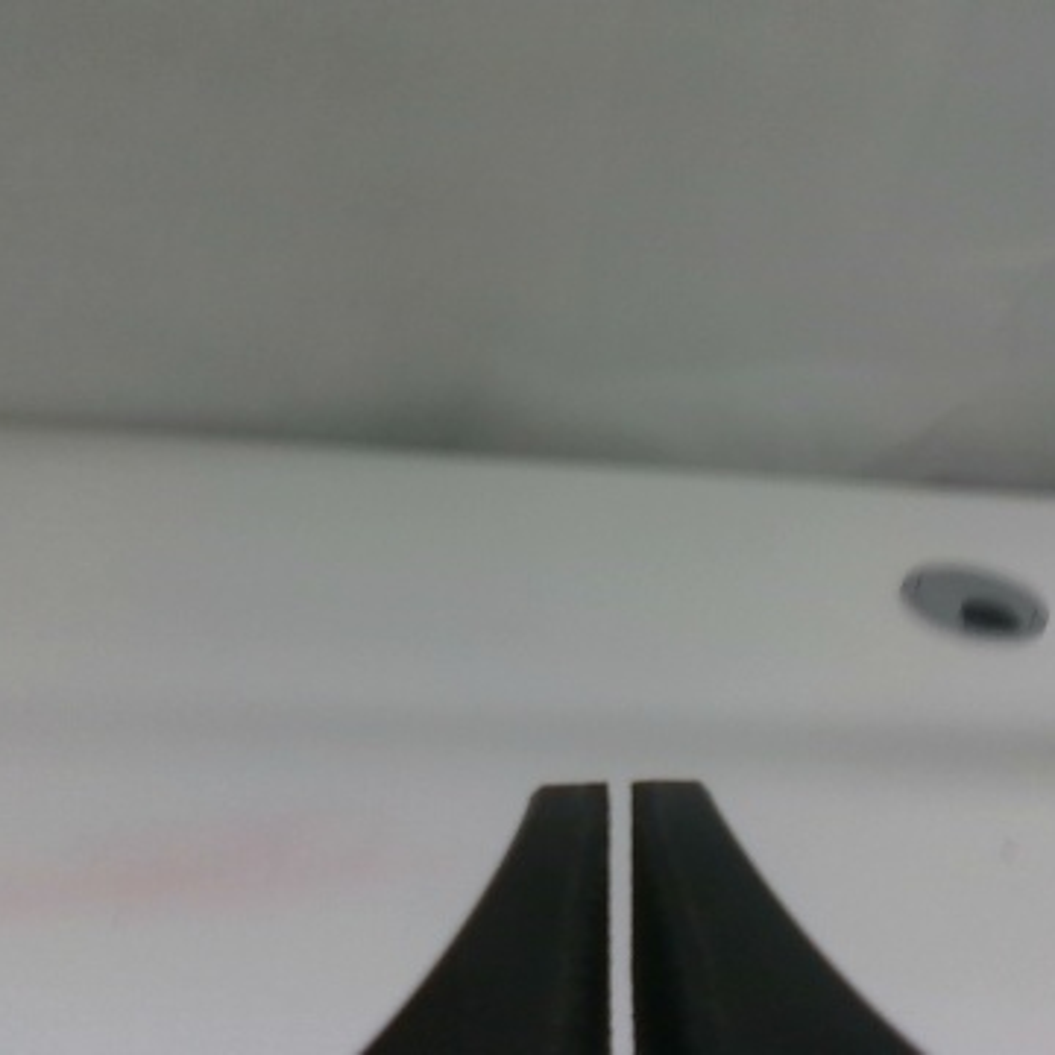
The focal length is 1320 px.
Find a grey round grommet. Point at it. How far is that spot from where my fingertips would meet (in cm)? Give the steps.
Where the fingertips would meet: pixel (636, 891), depth: about 11.9 cm
Grey round grommet: pixel (980, 605), depth: about 53.3 cm
Forward = object depth - fingertip depth = 53.3 - 11.9 = 41.4 cm
Right of the fingertips: about 16.4 cm
Down from the fingertips: about -0.4 cm
Distance = sqrt(forward^2 + right^2 + down^2) = sqrt(41.4^2 + 16.4^2 + (-0.4)^2) = 44.5 cm
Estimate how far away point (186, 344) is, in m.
0.58
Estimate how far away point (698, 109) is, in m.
0.55
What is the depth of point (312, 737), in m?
0.41
